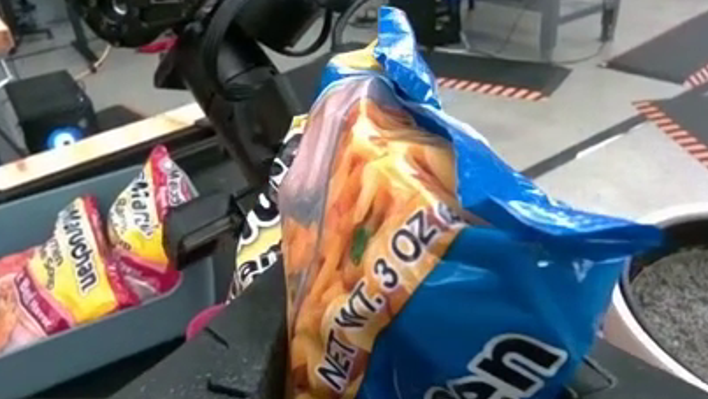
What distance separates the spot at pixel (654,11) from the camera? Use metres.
3.65
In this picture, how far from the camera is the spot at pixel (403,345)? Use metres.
0.07
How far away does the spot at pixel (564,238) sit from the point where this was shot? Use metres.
0.06
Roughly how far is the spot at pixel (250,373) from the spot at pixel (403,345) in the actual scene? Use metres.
0.02
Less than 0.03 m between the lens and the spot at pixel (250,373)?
No
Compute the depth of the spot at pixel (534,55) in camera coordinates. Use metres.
3.17
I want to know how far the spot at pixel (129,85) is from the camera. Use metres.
3.19
